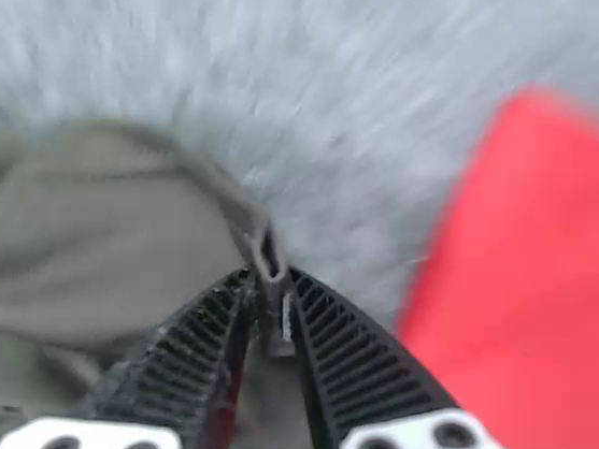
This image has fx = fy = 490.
From the surface at x=460, y=31 to the surface at x=345, y=20 it is 4.1 cm.
The estimated depth of the surface at x=390, y=327 from the camera is 18.7 cm.
Between the surface at x=460, y=31 and the surface at x=383, y=376, the more distant from the lens is the surface at x=460, y=31.
